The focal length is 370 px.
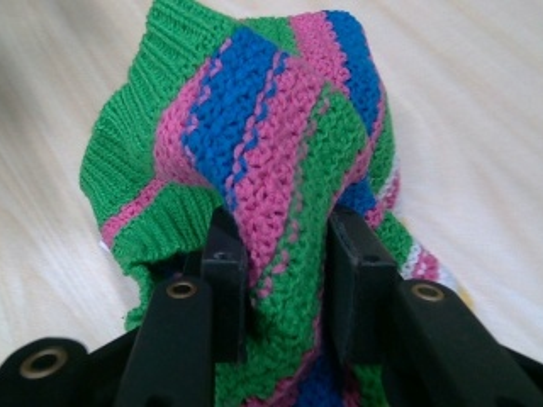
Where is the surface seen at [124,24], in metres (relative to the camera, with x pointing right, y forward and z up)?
(-0.083, 0.203, 0.102)

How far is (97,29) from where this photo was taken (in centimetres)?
20.3

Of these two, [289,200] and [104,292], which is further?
[104,292]

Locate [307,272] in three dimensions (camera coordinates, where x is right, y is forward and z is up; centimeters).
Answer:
(0.8, 7.9, -1.5)

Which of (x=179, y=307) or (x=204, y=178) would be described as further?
(x=204, y=178)

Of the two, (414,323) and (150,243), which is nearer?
(414,323)

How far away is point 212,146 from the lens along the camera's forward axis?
8.1 cm

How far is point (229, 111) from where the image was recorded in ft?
0.267

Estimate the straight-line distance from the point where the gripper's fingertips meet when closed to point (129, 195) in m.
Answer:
0.050

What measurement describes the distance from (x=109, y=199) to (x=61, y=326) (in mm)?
69

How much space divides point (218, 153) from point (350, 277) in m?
0.038

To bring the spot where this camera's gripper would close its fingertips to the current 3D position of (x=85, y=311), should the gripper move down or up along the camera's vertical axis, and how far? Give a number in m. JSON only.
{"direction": "down", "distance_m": 0.040}

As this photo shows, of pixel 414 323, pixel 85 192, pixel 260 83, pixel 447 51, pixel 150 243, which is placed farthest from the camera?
pixel 447 51

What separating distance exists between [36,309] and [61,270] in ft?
0.064

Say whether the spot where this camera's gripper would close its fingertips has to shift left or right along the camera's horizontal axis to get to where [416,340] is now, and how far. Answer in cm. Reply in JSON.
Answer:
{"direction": "right", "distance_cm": 2.2}

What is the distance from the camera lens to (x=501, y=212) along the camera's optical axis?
0.160 meters

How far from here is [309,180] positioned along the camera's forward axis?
0.083m

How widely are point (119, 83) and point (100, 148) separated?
0.288 feet

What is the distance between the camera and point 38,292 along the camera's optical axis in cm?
15.7

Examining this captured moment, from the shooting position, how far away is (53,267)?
0.161 m

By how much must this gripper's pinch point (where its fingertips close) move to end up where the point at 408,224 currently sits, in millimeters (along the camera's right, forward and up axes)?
(57, 48, -3)

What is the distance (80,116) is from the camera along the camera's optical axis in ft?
0.607

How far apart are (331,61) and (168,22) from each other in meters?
0.043

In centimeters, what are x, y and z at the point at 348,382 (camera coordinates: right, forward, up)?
(1.8, 8.9, -4.2)

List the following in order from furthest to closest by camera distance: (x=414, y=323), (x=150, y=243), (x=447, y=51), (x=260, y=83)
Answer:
1. (x=447, y=51)
2. (x=150, y=243)
3. (x=260, y=83)
4. (x=414, y=323)

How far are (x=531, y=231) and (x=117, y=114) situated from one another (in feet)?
0.537

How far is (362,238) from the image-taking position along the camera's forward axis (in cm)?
8.0
